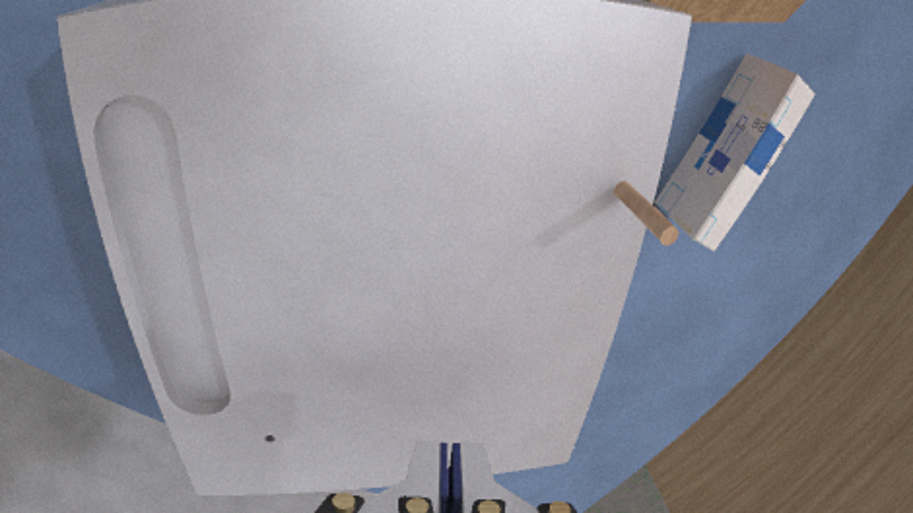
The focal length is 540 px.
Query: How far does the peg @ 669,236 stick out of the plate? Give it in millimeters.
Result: Approx. 28 millimeters.
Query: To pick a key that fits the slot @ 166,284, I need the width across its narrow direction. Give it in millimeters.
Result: Approx. 24 millimeters.
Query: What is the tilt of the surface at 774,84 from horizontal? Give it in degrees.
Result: Approx. 90°.
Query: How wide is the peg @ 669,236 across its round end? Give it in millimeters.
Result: Approx. 6 millimeters.
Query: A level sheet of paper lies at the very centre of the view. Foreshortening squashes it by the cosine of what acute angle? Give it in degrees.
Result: Approx. 35°.
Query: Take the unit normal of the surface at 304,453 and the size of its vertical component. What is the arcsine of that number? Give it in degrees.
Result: Approx. 90°.
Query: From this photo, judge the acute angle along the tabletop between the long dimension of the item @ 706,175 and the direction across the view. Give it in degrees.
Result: Approx. 61°.
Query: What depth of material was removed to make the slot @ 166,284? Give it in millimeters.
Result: Approx. 6 millimeters.
